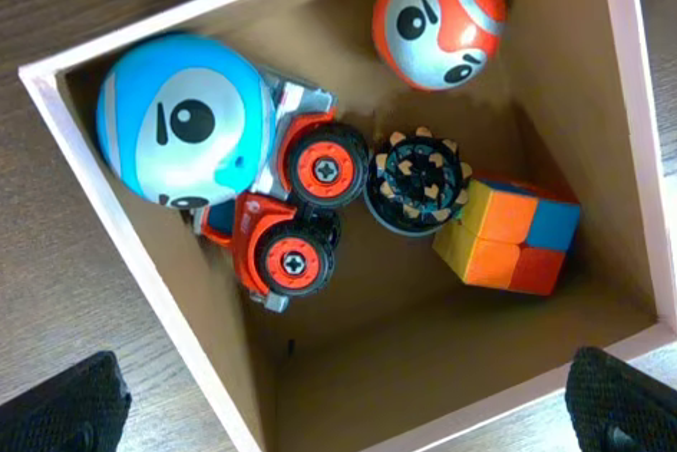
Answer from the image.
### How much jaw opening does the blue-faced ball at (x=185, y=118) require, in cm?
5.3 cm

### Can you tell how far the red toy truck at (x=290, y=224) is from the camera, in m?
0.200 m

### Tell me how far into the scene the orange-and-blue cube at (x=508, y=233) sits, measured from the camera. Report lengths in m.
0.228 m

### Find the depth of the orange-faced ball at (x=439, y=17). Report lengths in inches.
7.4 in

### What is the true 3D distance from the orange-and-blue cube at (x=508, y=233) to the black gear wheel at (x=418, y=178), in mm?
52 mm

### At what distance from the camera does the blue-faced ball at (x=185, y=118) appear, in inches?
5.5 in

